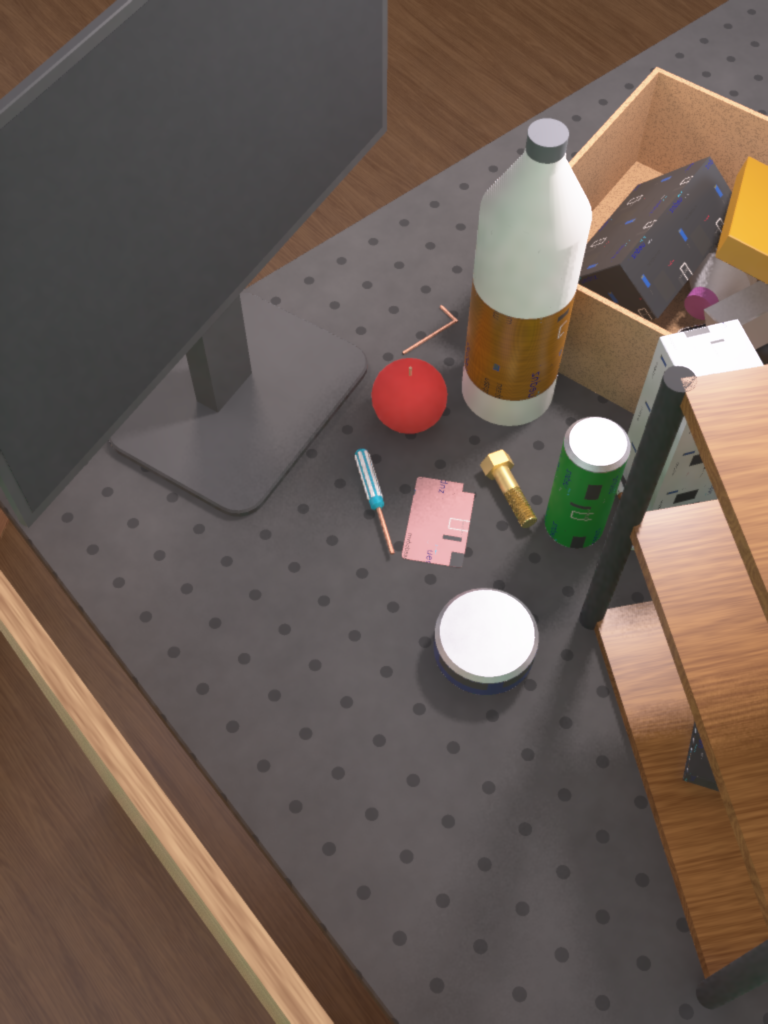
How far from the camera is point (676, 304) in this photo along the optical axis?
1.154 m

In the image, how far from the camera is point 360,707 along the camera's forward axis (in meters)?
0.940

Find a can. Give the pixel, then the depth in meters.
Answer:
[485,641], 0.932 meters

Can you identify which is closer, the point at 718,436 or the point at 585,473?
the point at 718,436

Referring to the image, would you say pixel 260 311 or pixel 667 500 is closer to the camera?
pixel 667 500

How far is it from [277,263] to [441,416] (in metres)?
1.446

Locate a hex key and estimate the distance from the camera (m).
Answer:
(435, 333), 1.134 m

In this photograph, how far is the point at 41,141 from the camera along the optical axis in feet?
2.217

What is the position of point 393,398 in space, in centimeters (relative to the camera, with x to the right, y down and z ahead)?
(0.9, -10.2, 102.9)

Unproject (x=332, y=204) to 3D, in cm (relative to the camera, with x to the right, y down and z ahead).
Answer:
(-11.3, -67.7, 252.5)

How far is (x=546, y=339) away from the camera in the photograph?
97.8cm

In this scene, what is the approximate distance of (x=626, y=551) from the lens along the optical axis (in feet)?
2.810

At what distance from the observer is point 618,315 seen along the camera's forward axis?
3.289 feet

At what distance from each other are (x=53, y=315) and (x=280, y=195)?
10.72 inches

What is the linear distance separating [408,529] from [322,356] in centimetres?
20.4

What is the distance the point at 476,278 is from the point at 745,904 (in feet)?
1.743

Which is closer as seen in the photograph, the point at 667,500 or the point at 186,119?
the point at 186,119

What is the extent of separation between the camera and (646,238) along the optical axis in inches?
41.26

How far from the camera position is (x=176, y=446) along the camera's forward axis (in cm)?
105.7
